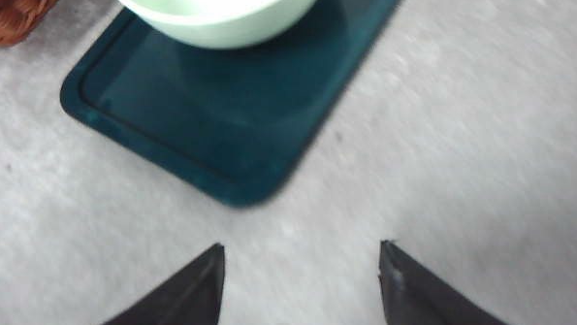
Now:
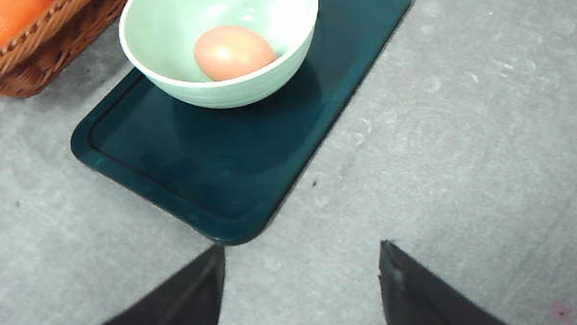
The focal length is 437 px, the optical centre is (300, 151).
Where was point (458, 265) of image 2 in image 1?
[514, 232]
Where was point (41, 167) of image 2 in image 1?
[31, 124]
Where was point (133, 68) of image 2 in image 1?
[122, 5]
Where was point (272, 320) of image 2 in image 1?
[292, 297]
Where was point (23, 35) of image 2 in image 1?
out of view
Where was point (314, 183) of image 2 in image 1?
[339, 137]
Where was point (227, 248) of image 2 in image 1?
[240, 215]
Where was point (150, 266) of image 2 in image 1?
[155, 235]
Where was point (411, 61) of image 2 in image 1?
out of view
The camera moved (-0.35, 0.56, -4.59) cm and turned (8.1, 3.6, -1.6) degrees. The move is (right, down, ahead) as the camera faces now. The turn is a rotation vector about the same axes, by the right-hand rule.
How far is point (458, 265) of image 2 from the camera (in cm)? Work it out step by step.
Same point in image 1: (514, 232)
Lens distortion: small
With the camera's turn undone = (514, 232) rotated by (-8.1, -3.6, 1.6) degrees = (485, 300)
Parallax in y = 300 - 265 = 35 px
Pixels from centre = 300 - 151 = 149 px
Depth = (focal length * move down - pixels from centre * move ahead) / parallax = (437 * 0.56 - 149 * (-4.59)) / 35 = (244.72 - (-683.91)) / 35 = 928.63 / 35 = 26.5 cm
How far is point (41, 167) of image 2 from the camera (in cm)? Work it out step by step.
Same point in image 1: (31, 124)
Lens distortion: small
With the camera's turn undone = (31, 124) rotated by (-8.1, -3.6, 1.6) degrees = (-8, 178)
Parallax in x = -8 - 41 = -49 px
Pixels from centre = -8 - 300 = -308 px
Depth = (focal length * move right - pixels from centre * move ahead) / parallax = (437 * (-0.35) - (-308) * (-4.59)) / (-49) = (-152.95 - 1413.72) / (-49) = -1566.67 / (-49) = 32.0 cm
